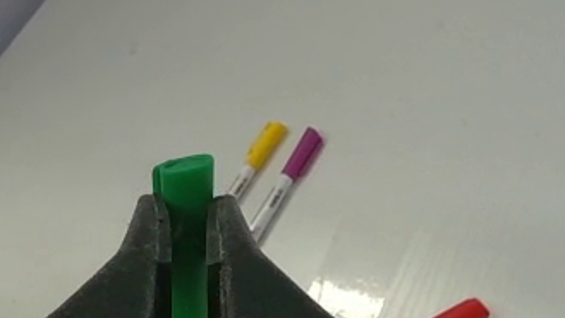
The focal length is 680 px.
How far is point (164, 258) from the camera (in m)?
0.105
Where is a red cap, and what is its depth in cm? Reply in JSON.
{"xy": [466, 315], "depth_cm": 34.6}
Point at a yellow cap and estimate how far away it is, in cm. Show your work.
Position in the image: (272, 138)
Endpoints: (250, 166), (280, 124)
Size in pixels = sqrt((280 - 250)^2 + (166 - 124)^2) = 52 px
Actual size ≈ 3.9 cm
Distance from the camera = focal length * actual size / size in pixels = 680 * 3.9 / 52 = 51.0 cm
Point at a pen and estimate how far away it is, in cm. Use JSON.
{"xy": [309, 146], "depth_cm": 47.2}
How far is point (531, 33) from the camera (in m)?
0.447
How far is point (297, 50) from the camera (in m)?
0.556
